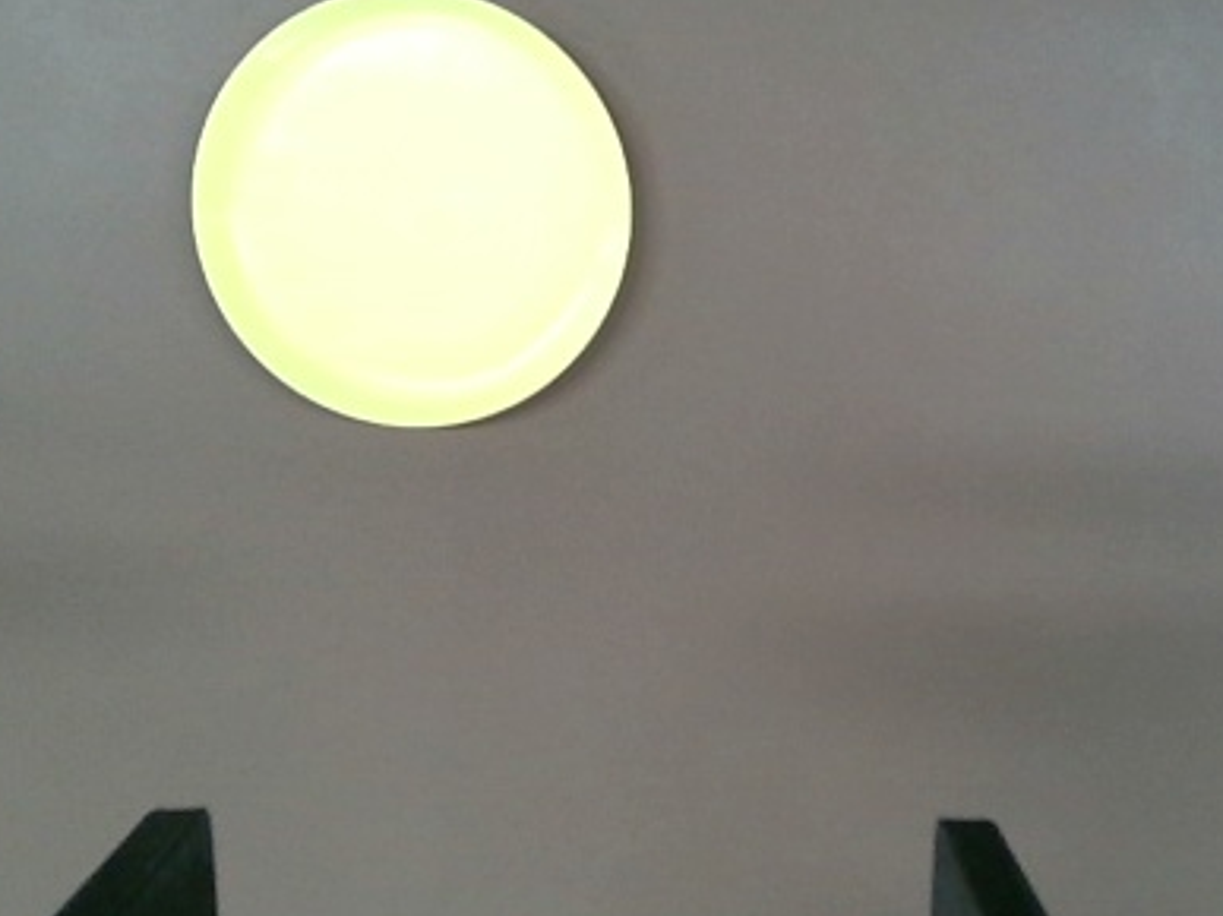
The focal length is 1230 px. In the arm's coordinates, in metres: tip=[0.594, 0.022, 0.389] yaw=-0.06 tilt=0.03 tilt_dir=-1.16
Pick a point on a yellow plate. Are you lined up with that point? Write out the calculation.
Yellow plate: at (412, 191)
Going straight down, the gripper lands at: (624, 410)
Error right in the image ≈ -0.090 m
Error up in the image ≈ 0.098 m
Image right, in the arm's axes = (cos(yaw), sin(yaw)) = (cos(-0.06), sin(-0.06)) = (0.998, -0.060)
Image up, in the arm's axes = (-sin(yaw), cos(yaw)) = (0.060, 0.998)
Move = error right · image right + error up · image up = -0.090 · (0.998, -0.060) + 0.098 · (0.060, 0.998) = (-0.084, 0.103) m
Goal = tip + move = (0.594, 0.022) + (-0.084, 0.103) = (0.510, 0.125) m
Length of the move = √((-0.084)² + 0.103²) = 0.133 m
Lined up (within 0.02 m)? 0.133 ≥ 0.02, so no
